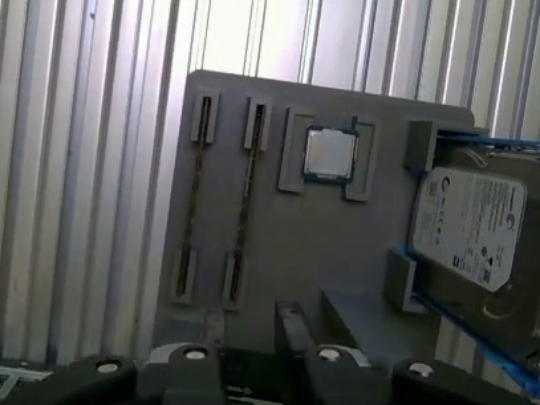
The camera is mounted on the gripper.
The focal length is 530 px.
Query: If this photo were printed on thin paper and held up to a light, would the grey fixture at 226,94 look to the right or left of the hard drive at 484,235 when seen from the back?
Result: right
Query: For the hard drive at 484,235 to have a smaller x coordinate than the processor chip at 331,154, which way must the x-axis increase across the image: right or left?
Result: left
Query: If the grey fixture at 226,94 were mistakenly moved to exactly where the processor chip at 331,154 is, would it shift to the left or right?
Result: right
